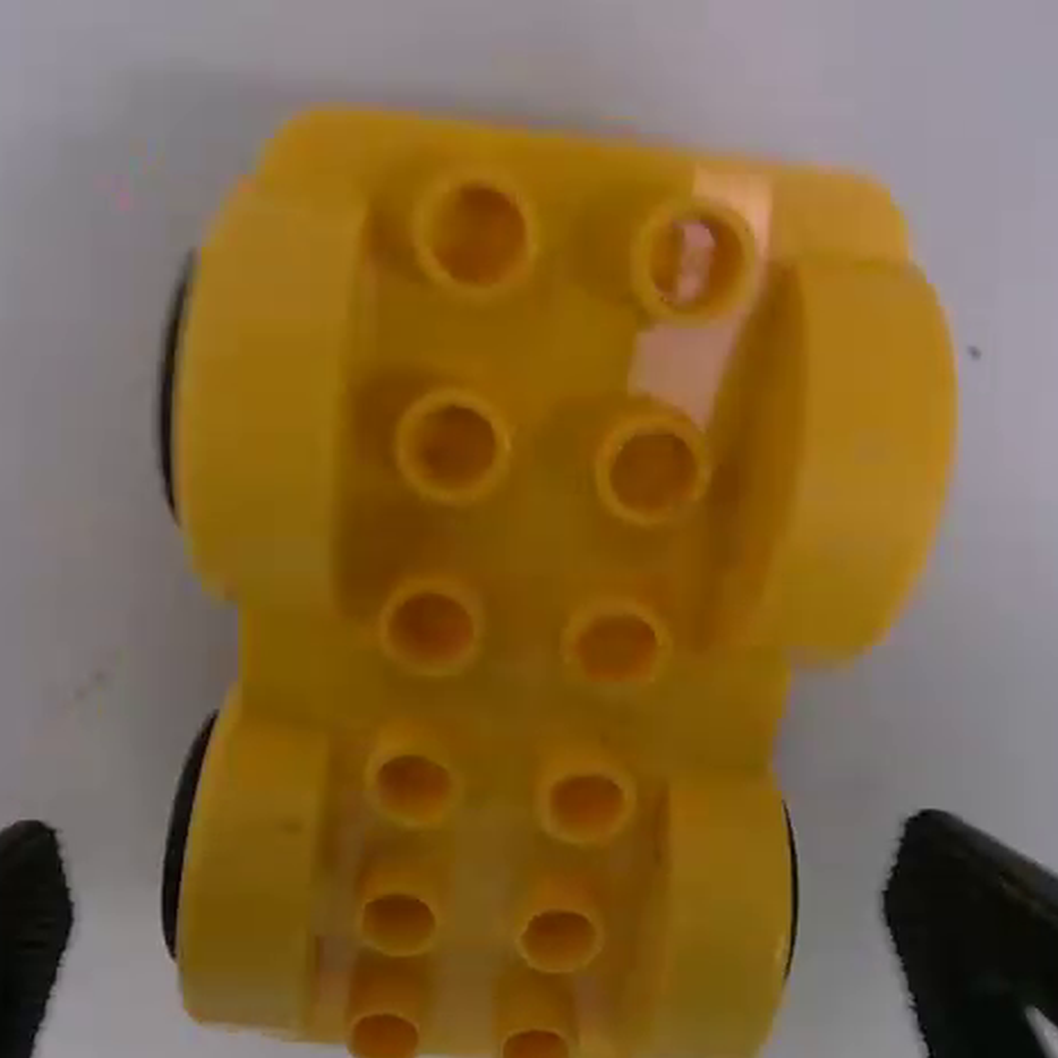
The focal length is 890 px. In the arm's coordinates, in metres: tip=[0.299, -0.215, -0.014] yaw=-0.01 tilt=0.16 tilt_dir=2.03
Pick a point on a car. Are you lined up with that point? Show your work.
Car: pixel (513, 685)
Going straight down, the gripper lands at: (479, 866)
Error right in the picture ≈ 0.004 m
Error up in the picture ≈ 0.026 m
Picture right, in the arm's axes = (cos(yaw), sin(yaw)) = (cos(-0.01), sin(-0.01)) = (1.000, -0.010)
Picture up, in the arm's axes = (-sin(yaw), cos(yaw)) = (0.010, 1.000)
Move = error right * picture right + error up * picture up = 0.004 * (1.000, -0.010) + 0.026 * (0.010, 1.000) = (0.004, 0.026) m
Target = tip + move = (0.299, -0.215) + (0.004, 0.026) = (0.303, -0.189) m
Distance to move = sqrt(0.004^2 + 0.026^2) = 0.026 m
Lined up (within 0.02 m)? 0.026 >= 0.02, so no
